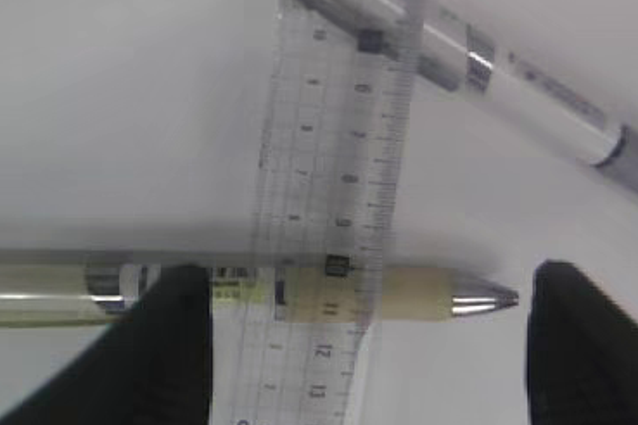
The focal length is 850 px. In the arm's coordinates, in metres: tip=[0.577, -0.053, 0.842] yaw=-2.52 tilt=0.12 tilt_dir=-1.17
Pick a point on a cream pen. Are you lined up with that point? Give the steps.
Cream pen: pixel (11, 282)
Where the gripper would land: (359, 173)
Gap right in the image ≈ -0.074 m
Gap up in the image ≈ -0.022 m
Image right, in the arm's axes = (cos(yaw), sin(yaw)) = (cos(-2.52), sin(-2.52)) = (-0.813, -0.582)
Image up, in the arm's axes = (-sin(yaw), cos(yaw)) = (0.582, -0.813)
Move = gap right × image right + gap up × image up = -0.074 × (-0.813, -0.582) + (-0.022) × (0.582, -0.813) = (0.047, 0.061) m
Goal = tip + move = (0.577, -0.053) + (0.047, 0.061) = (0.624, 0.008) m
Distance to move = √(0.047² + 0.061²) = 0.077 m
Lined up (within 0.02 m)? 0.077 ≥ 0.02, so no
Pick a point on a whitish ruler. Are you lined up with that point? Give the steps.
Whitish ruler: pixel (346, 132)
Where the gripper would land: (359, 173)
Gap right in the image ≈ -0.003 m
Gap up in the image ≈ 0.010 m
Image right, in the arm's axes = (cos(yaw), sin(yaw)) = (cos(-2.52), sin(-2.52)) = (-0.813, -0.582)
Image up, in the arm's axes = (-sin(yaw), cos(yaw)) = (0.582, -0.813)
Move = gap right × image right + gap up × image up = -0.003 × (-0.813, -0.582) + 0.010 × (0.582, -0.813) = (0.008, -0.006) m
Goal = tip + move = (0.577, -0.053) + (0.008, -0.006) = (0.585, -0.059) m
Distance to move = √(0.008² + (-0.006)²) = 0.010 m
Lined up (within 0.02 m)? 0.010 < 0.02, so yes
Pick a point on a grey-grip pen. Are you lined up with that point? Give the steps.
Grey-grip pen: pixel (545, 104)
Where the gripper would land: (359, 173)
Gap right in the image ≈ 0.039 m
Gap up in the image ≈ 0.016 m
Image right, in the arm's axes = (cos(yaw), sin(yaw)) = (cos(-2.52), sin(-2.52)) = (-0.813, -0.582)
Image up, in the arm's axes = (-sin(yaw), cos(yaw)) = (0.582, -0.813)
Move = gap right × image right + gap up × image up = 0.039 × (-0.813, -0.582) + 0.016 × (0.582, -0.813) = (-0.022, -0.036) m
Goal = tip + move = (0.577, -0.053) + (-0.022, -0.036) = (0.555, -0.089) m
Distance to move = √((-0.022)² + (-0.036)²) = 0.042 m
Lined up (within 0.02 m)? 0.042 ≥ 0.02, so no
